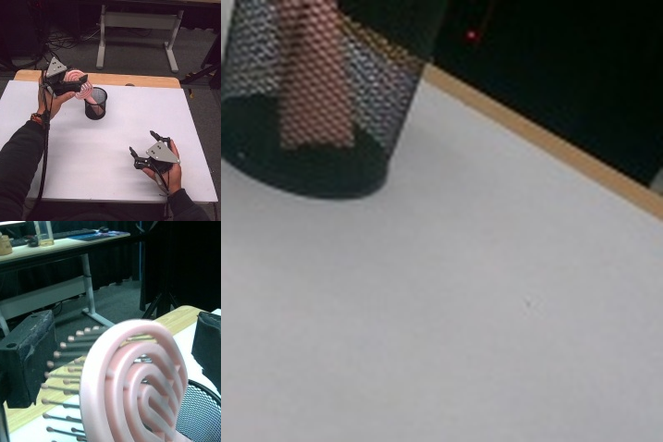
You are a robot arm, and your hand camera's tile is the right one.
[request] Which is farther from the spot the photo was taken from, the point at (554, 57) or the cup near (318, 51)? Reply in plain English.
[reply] Of the point at (554, 57) and the cup near (318, 51), the more remote from the camera is the point at (554, 57).
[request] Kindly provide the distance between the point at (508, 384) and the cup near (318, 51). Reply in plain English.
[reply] Taking depth into account, the point at (508, 384) and the cup near (318, 51) are 13.8 cm apart.
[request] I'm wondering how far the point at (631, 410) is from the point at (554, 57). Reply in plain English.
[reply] Straight-line distance, the point at (554, 57) to the point at (631, 410): 163.6 cm.
